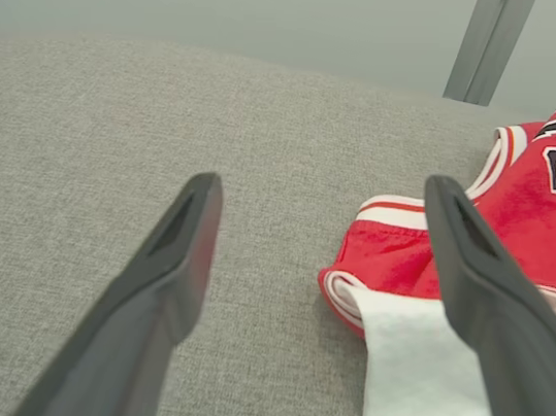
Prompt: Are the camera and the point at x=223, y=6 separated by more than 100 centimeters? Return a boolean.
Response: false

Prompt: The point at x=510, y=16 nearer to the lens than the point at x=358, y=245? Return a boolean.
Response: false

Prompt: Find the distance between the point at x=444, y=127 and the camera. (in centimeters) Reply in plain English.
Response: Approximately 39.2 centimeters.

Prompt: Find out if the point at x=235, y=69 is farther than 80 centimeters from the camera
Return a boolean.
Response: false

